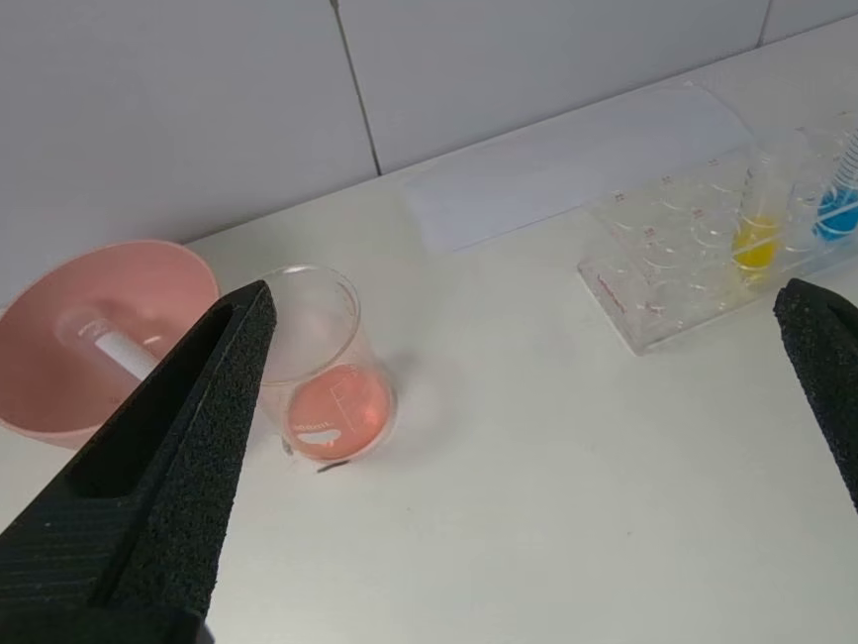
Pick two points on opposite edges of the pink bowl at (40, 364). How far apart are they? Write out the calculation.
Actual size ≈ 14.6 cm
Edges: (2, 422), (167, 242)
Size in the image = sqrt((167 - 2)^2 + (422 - 242)^2) = 244 px
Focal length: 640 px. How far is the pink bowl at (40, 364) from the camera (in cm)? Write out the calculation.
Distance = focal length * actual size / size in the image = 640 * 14.6 / 244 = 38.3 cm
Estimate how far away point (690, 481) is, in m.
0.386
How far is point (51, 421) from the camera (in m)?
0.405
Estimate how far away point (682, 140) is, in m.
0.555
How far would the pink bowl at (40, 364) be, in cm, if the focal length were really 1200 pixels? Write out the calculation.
Distance = focal length * actual size / size in the image = 1200 * 14.6 / 244 = 71.8 cm
